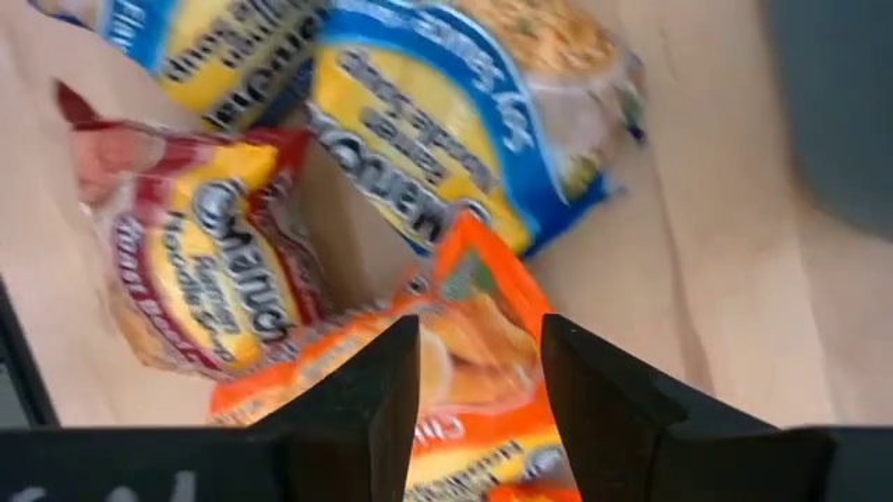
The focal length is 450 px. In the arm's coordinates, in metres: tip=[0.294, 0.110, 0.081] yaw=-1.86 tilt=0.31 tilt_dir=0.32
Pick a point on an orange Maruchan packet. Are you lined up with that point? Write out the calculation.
Orange Maruchan packet: pixel (461, 370)
Going straight down, the gripper lands at: (496, 301)
Offset right in the image ≈ -0.011 m
Offset up in the image ≈ -0.022 m
Image right, in the arm's axes = (cos(yaw), sin(yaw)) = (cos(-1.86), sin(-1.86)) = (-0.285, -0.958)
Image up, in the arm's axes = (-sin(yaw), cos(yaw)) = (0.958, -0.285)
Move = offset right * image right + offset up * image up = -0.011 * (-0.285, -0.958) + (-0.022) * (0.958, -0.285) = (-0.018, 0.017) m
Target = tip + move = (0.294, 0.110) + (-0.018, 0.017) = (0.276, 0.127) m
Distance to move = sqrt((-0.018)^2 + 0.017^2) = 0.025 m
Lined up (within 0.02 m)? 0.025 >= 0.02, so no
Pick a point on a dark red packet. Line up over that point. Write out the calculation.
Dark red packet: pixel (196, 244)
Going straight down, the gripper lands at: (496, 301)
Offset right in the image ≈ -0.102 m
Offset up in the image ≈ 0.016 m
Image right, in the arm's axes = (cos(yaw), sin(yaw)) = (cos(-1.86), sin(-1.86)) = (-0.285, -0.958)
Image up, in the arm's axes = (-sin(yaw), cos(yaw)) = (0.958, -0.285)
Move = offset right * image right + offset up * image up = -0.102 * (-0.285, -0.958) + 0.016 * (0.958, -0.285) = (0.044, 0.093) m
Target = tip + move = (0.294, 0.110) + (0.044, 0.093) = (0.338, 0.203) m
Distance to move = sqrt(0.044^2 + 0.093^2) = 0.103 m
Lined up before moving (within 0.02 m)? 0.103 >= 0.02, so no
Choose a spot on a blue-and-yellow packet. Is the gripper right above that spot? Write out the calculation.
Blue-and-yellow packet: pixel (461, 147)
Going straight down, the gripper lands at: (496, 301)
Offset right in the image ≈ -0.012 m
Offset up in the image ≈ 0.048 m
Image right, in the arm's axes = (cos(yaw), sin(yaw)) = (cos(-1.86), sin(-1.86)) = (-0.285, -0.958)
Image up, in the arm's axes = (-sin(yaw), cos(yaw)) = (0.958, -0.285)
Move = offset right * image right + offset up * image up = -0.012 * (-0.285, -0.958) + 0.048 * (0.958, -0.285) = (0.049, -0.002) m
Target = tip + move = (0.294, 0.110) + (0.049, -0.002) = (0.343, 0.108) m
Distance to move = sqrt(0.049^2 + (-0.002)^2) = 0.049 m
Lined up (within 0.02 m)? 0.049 >= 0.02, so no
